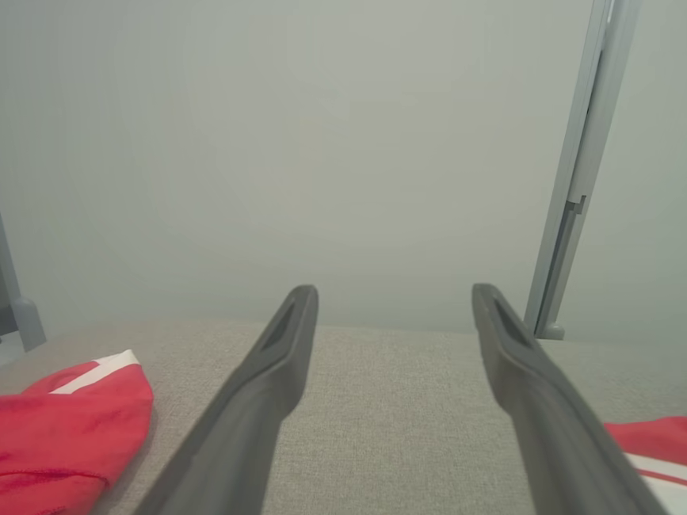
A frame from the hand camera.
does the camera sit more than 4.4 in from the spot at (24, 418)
yes
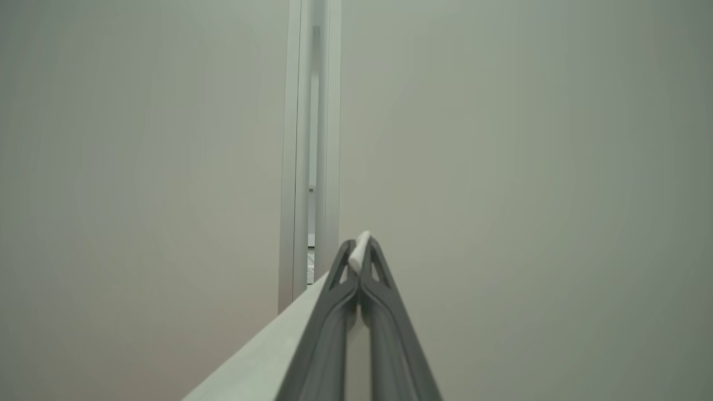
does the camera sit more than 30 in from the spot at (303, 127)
no
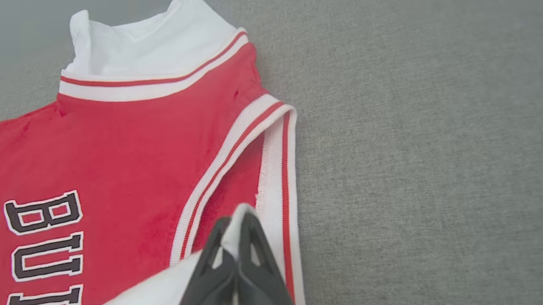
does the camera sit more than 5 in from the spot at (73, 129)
yes
